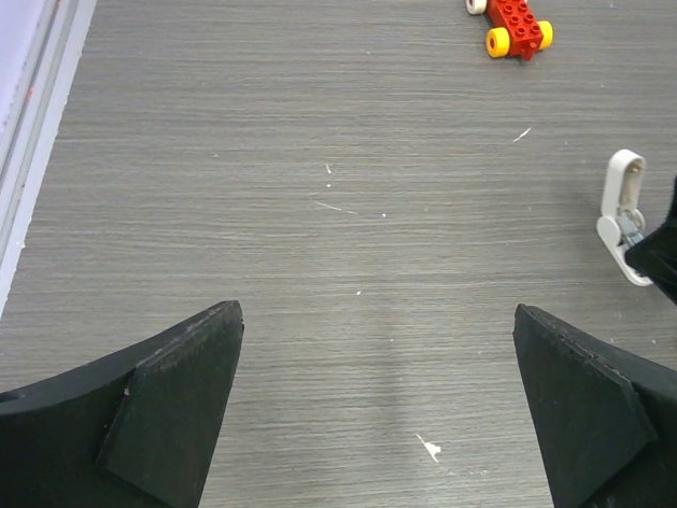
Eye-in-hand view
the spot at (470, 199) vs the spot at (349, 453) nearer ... spot at (349, 453)
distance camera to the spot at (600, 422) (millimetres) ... 86
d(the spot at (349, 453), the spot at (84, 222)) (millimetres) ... 283
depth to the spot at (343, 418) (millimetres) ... 332
